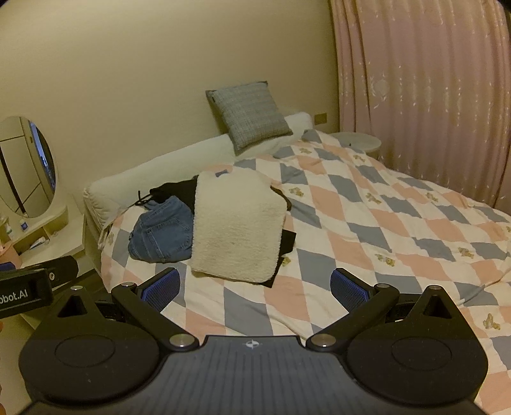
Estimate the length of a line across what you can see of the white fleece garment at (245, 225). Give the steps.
True size ~ 28.3 cm
Edge pixels: (194, 218), (281, 230)
Size in pixels = sqrt((281 - 194)**2 + (230 - 218)**2) = 88 px
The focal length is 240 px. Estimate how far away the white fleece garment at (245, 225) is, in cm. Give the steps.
Depth = focal length * true size / size in pixels = 240 * 28.3 / 88 = 77.2 cm
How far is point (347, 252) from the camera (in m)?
0.742
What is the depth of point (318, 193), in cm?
98.3
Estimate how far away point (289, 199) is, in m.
0.967
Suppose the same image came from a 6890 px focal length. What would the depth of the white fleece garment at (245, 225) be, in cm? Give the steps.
Depth = focal length * true size / size in pixels = 6890 * 28.3 / 88 = 2215.8 cm
